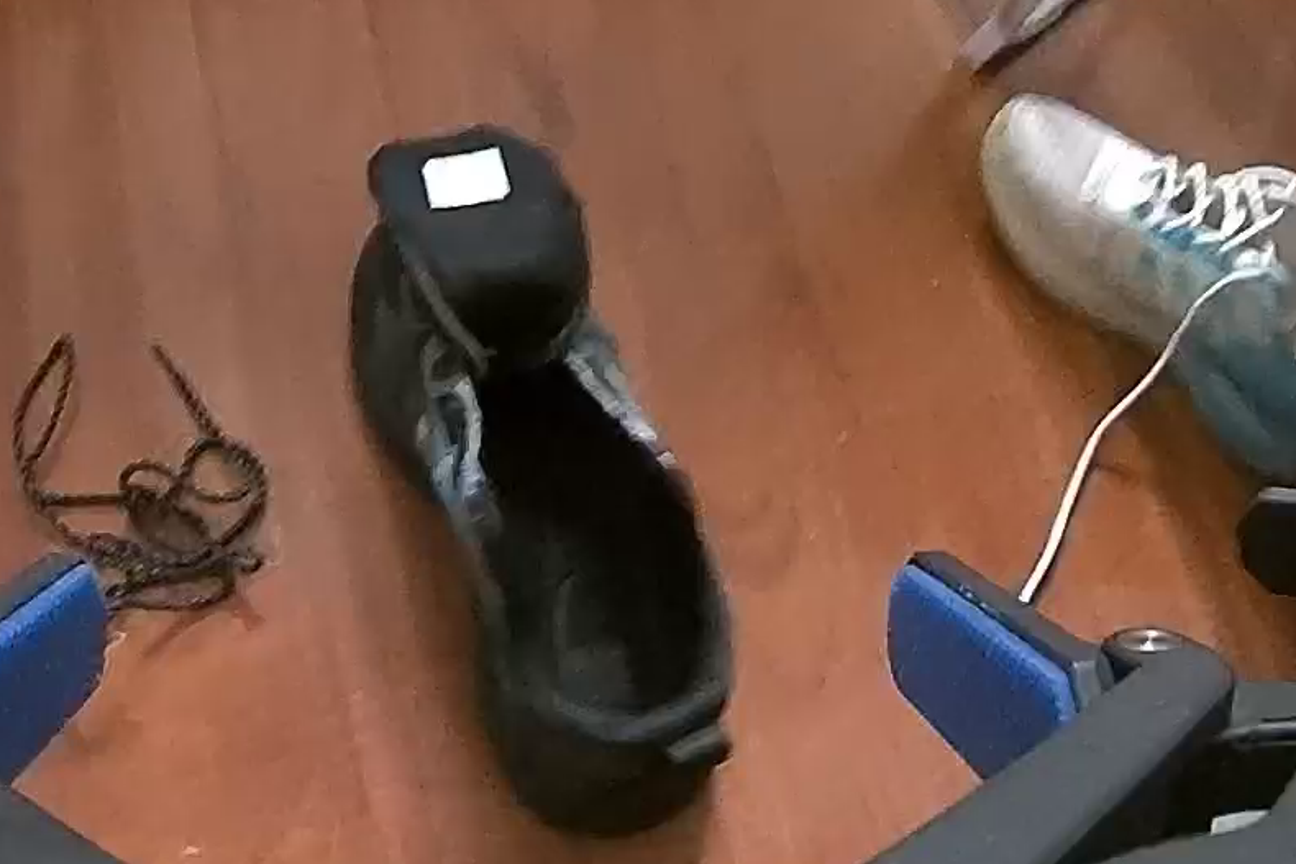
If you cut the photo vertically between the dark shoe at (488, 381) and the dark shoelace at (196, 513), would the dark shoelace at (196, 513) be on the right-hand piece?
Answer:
No.
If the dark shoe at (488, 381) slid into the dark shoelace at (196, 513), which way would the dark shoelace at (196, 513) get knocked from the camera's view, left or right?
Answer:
Left.
